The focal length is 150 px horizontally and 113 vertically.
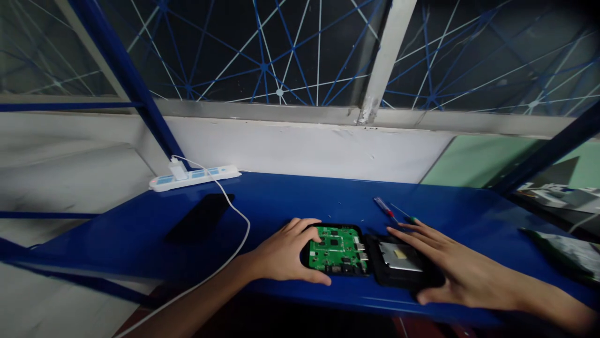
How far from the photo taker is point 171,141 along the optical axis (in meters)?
0.502

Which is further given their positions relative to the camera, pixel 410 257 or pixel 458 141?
pixel 458 141

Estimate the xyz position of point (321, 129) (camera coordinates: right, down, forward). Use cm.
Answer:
(4.7, -15.1, 44.9)

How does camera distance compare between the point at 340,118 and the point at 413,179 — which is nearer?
the point at 340,118

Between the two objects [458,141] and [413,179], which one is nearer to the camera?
[458,141]

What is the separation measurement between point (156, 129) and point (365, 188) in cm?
78.5

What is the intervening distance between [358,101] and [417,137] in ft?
0.767

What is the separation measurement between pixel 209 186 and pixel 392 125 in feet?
2.332

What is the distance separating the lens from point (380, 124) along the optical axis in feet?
1.741

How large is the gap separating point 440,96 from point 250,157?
0.683 meters

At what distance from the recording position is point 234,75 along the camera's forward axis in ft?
1.447

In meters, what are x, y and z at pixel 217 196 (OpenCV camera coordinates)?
(-0.241, 0.104, 0.399)

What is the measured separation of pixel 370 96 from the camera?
44.0 cm

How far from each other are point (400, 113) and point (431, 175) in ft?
1.001

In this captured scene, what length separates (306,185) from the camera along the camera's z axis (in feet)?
1.887

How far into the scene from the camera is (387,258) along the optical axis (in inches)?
10.50

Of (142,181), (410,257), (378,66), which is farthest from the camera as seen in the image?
(142,181)

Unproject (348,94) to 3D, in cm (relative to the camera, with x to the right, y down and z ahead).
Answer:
(13.4, -30.4, 46.6)

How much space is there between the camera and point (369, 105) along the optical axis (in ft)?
1.502

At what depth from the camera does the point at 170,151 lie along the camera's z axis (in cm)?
51.5

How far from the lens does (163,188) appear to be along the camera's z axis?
1.434 ft

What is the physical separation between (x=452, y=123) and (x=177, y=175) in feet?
2.989

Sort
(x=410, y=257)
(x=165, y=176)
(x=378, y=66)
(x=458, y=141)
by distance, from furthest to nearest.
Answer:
(x=165, y=176) > (x=458, y=141) > (x=378, y=66) > (x=410, y=257)
